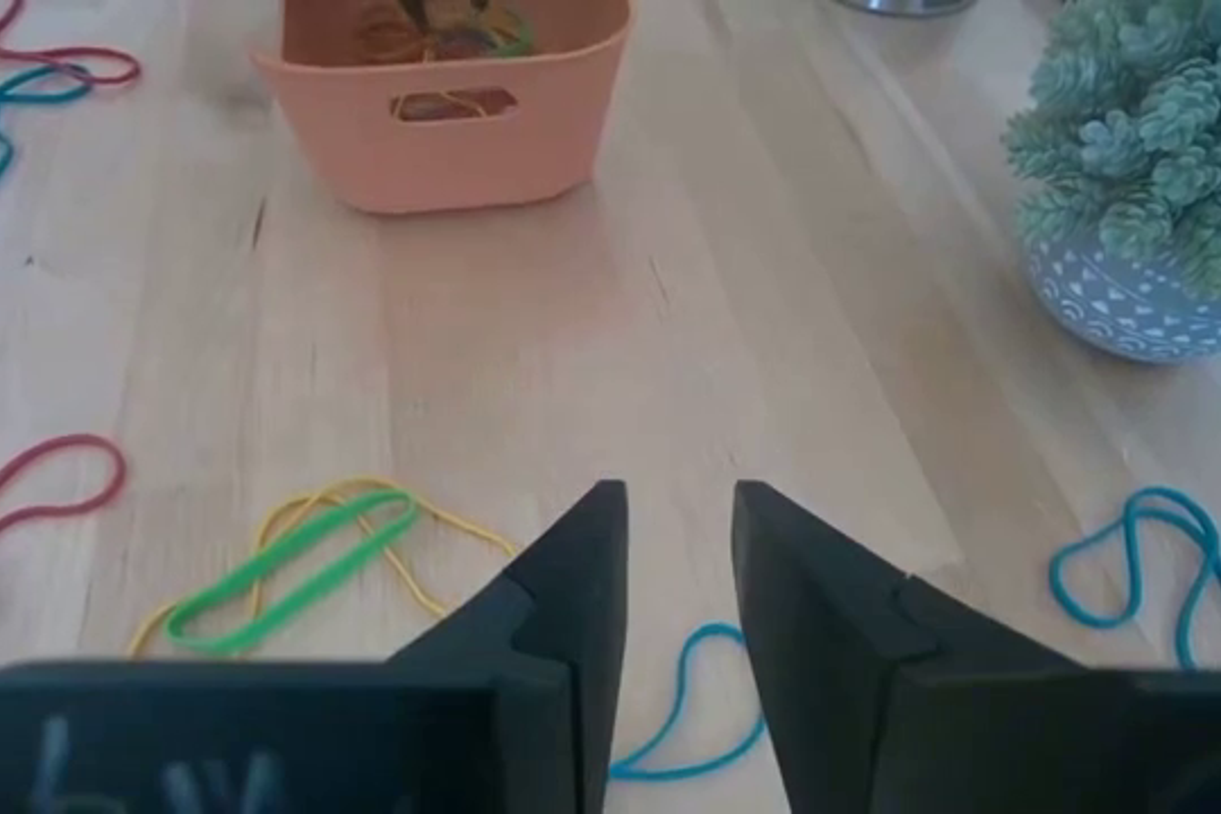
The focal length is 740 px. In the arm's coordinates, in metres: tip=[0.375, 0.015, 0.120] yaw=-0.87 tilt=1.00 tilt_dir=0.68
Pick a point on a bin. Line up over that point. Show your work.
Bin: pixel (442, 114)
Going straight down, the gripper lands at: (626, 738)
Error right in the picture ≈ -0.073 m
Error up in the picture ≈ 0.204 m
Picture right, in the arm's axes = (cos(yaw), sin(yaw)) = (cos(-0.87), sin(-0.87)) = (0.645, -0.764)
Picture up, in the arm's axes = (-sin(yaw), cos(yaw)) = (0.764, 0.645)
Move = error right × picture right + error up × picture up = -0.073 × (0.645, -0.764) + 0.204 × (0.764, 0.645) = (0.109, 0.187) m
Target = tip + move = (0.375, 0.015) + (0.109, 0.187) = (0.484, 0.202) m
Length of the move = √(0.109² + 0.187²) = 0.216 m
Lined up before the move (within 0.02 m)? 0.216 ≥ 0.02, so no
